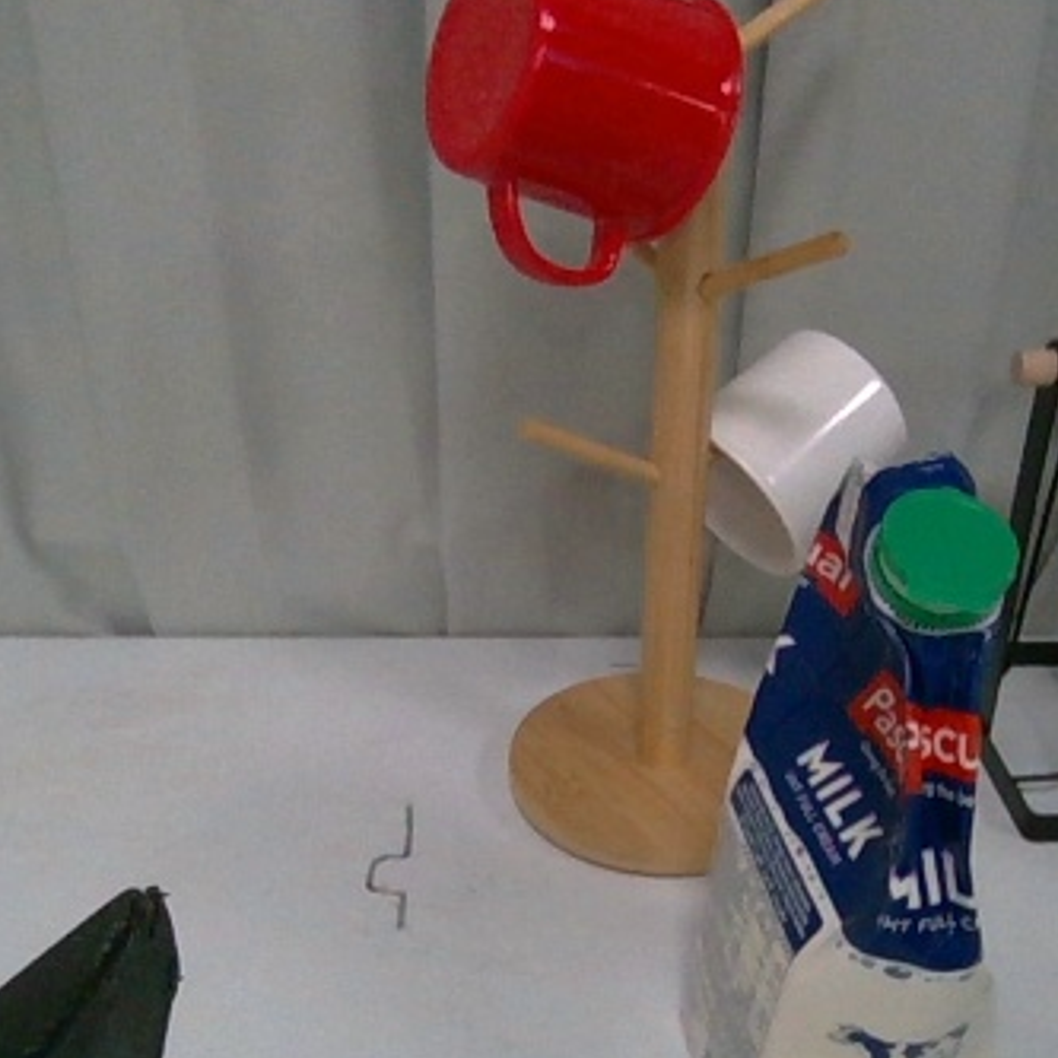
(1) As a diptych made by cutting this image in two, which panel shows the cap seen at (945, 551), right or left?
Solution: Right
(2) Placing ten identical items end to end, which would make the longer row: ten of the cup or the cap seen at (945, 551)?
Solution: The cup
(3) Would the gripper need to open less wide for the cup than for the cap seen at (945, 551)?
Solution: No
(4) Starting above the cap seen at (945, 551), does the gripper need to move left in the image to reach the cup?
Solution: Yes
